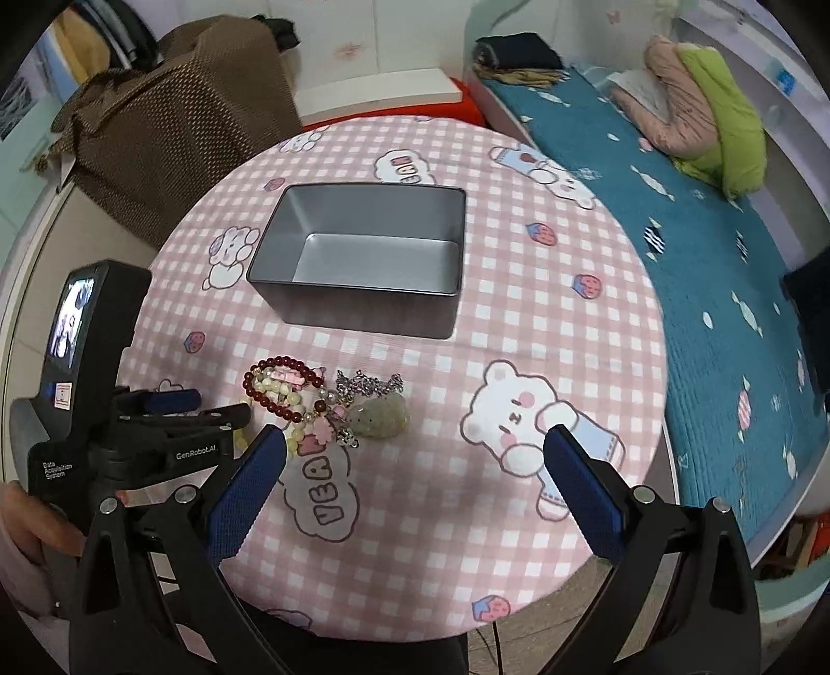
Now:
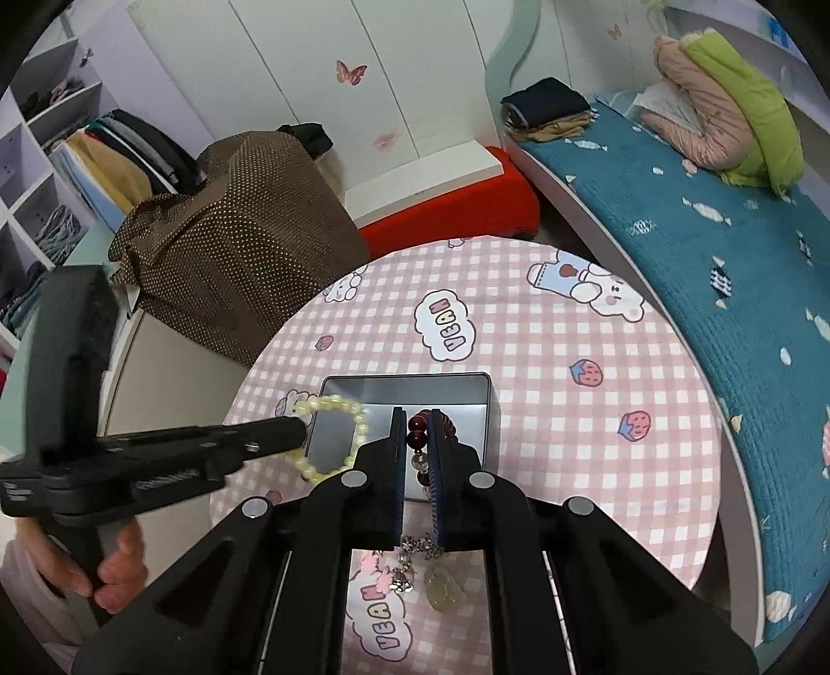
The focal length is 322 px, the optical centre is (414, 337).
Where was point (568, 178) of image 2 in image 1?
[524, 118]
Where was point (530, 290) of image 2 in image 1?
[492, 163]
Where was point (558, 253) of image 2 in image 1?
[519, 144]
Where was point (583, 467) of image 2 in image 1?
[541, 310]
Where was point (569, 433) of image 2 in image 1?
[527, 278]
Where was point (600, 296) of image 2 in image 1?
[556, 182]
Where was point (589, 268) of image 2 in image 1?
[547, 161]
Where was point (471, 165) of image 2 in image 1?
[429, 88]
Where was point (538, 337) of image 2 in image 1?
[497, 198]
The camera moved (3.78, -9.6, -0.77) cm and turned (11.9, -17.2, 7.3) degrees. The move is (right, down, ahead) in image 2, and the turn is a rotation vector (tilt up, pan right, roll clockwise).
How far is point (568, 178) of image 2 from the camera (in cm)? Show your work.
In image 1: (524, 118)
Lens distortion: too large to triangulate
Depth by eye ≈ 82.2 cm
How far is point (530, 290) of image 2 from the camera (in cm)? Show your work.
In image 1: (492, 163)
Lens distortion: too large to triangulate
Depth by eye ≈ 32.4 cm
